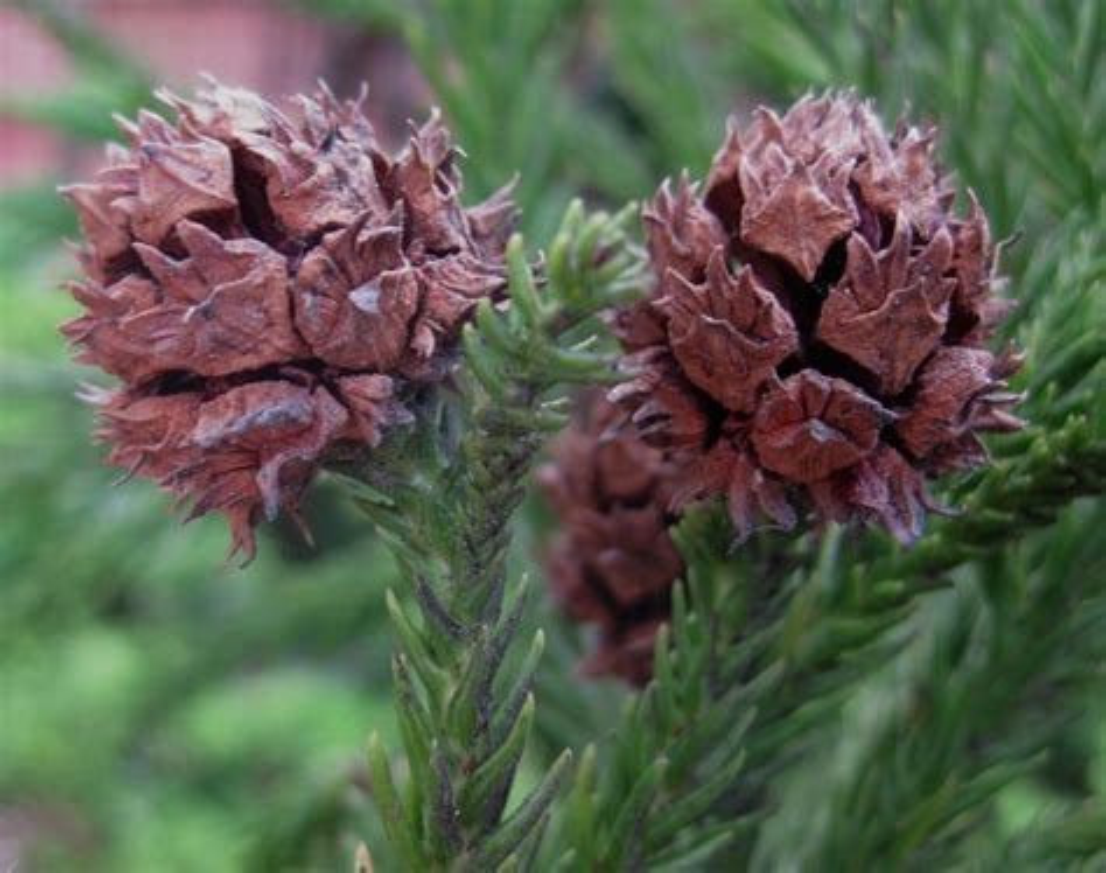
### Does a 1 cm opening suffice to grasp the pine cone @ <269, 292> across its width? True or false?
false

